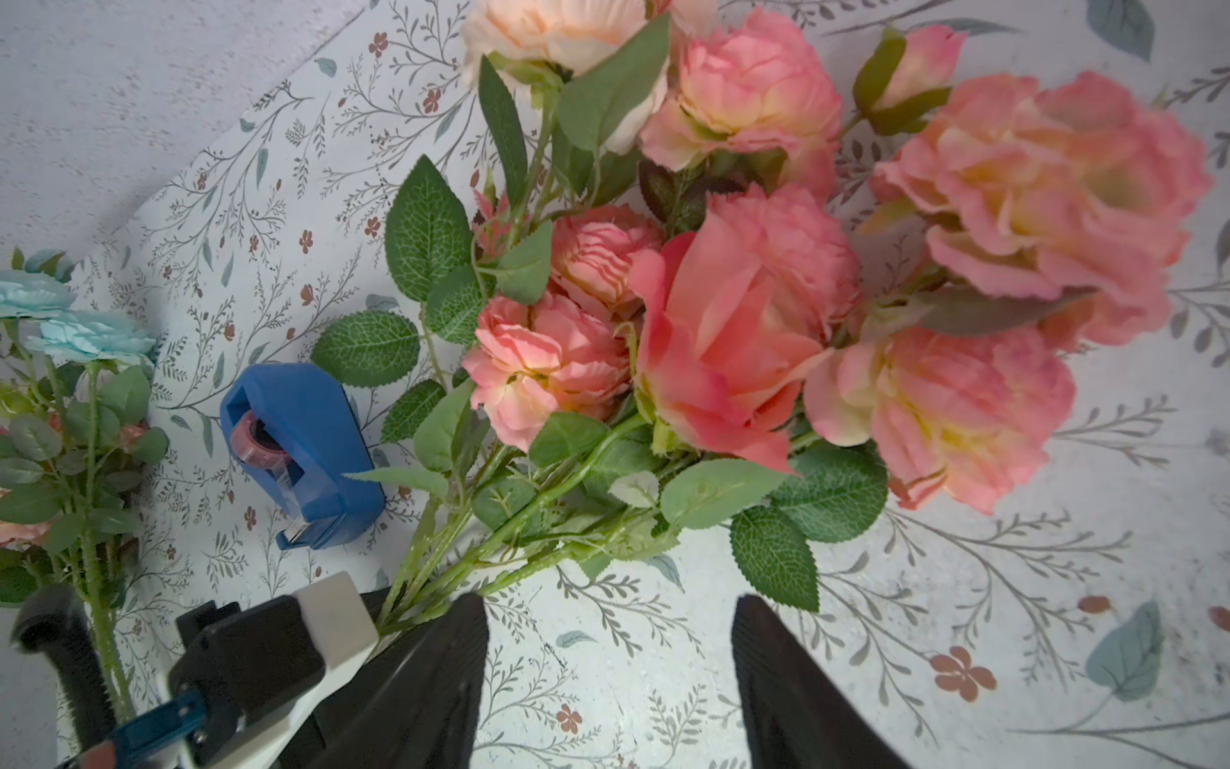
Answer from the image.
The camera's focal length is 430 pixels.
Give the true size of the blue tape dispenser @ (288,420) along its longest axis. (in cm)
~12.0 centimeters
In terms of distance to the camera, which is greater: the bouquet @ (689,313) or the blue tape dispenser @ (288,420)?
the blue tape dispenser
